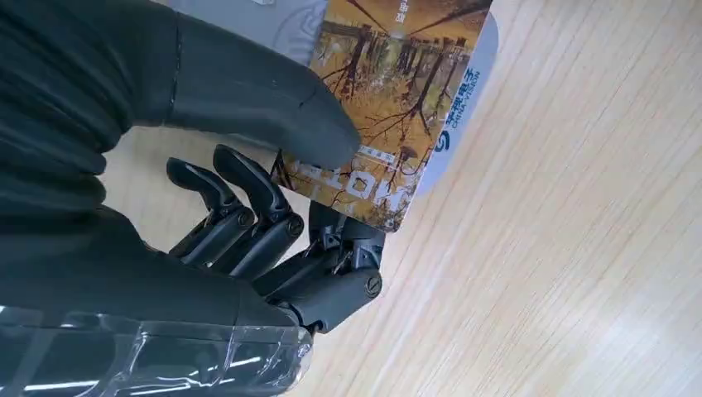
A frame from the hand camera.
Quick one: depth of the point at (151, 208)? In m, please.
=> 0.19 m
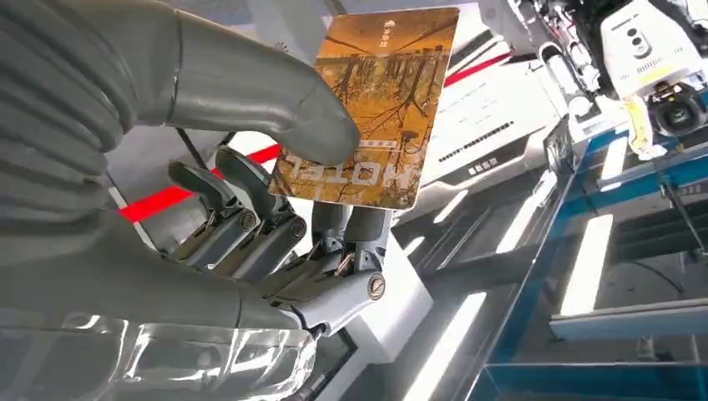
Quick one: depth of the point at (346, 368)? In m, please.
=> 3.27 m
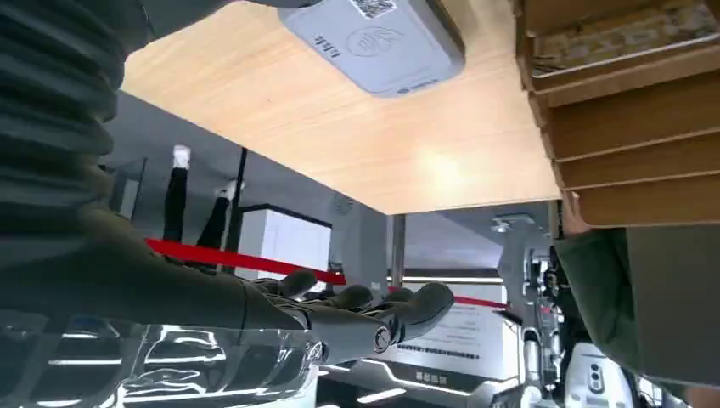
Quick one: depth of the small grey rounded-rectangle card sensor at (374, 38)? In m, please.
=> 0.25 m
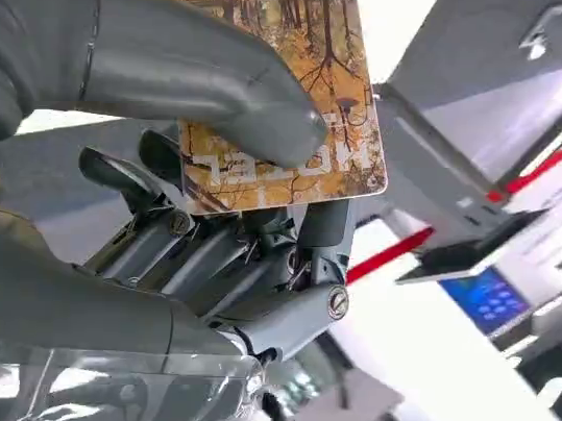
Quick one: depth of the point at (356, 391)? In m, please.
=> 1.45 m
